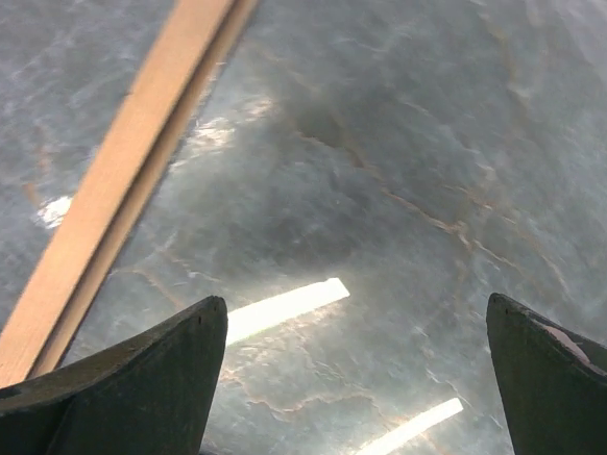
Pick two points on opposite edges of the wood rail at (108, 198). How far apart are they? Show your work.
True span ≈ 2.5 cm
Edges: (80, 183), (139, 215)
Apparent span = sqrt((139 - 80)^2 + (215 - 183)^2) = 67 px
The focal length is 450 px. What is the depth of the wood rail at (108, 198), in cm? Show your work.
Distance = focal length * true span / apparent span = 450 * 2.5 / 67 = 16.8 cm
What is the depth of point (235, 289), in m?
0.20
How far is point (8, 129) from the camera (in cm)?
17.0
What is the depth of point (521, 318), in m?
0.12
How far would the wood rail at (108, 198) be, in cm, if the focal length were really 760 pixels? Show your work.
Distance = focal length * true span / apparent span = 760 * 2.5 / 67 = 28.4 cm
